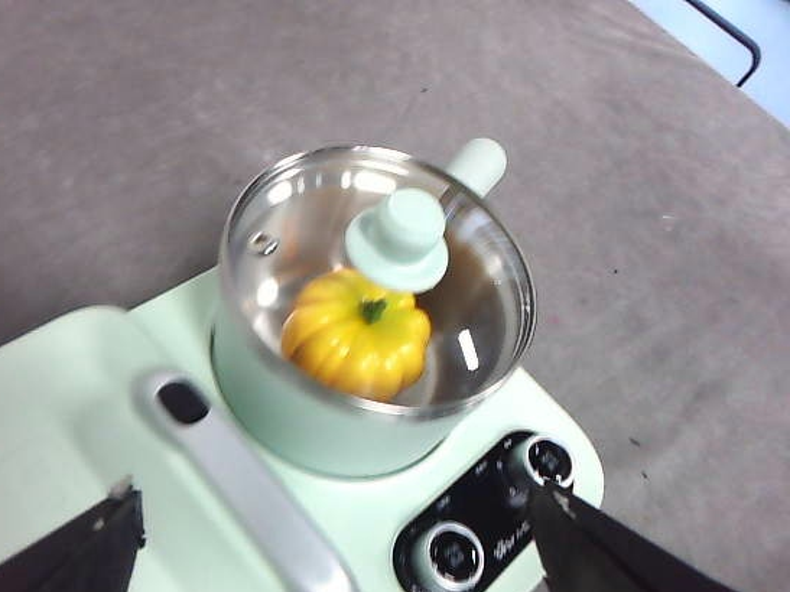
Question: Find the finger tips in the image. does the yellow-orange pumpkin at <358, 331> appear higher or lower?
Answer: Higher

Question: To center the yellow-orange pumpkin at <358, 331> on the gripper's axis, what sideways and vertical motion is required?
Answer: Right by 0.009 m and down by 0.036 m

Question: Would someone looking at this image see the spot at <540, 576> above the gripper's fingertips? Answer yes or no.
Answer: No

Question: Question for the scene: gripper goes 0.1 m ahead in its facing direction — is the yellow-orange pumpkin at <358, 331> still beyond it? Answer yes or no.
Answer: Yes

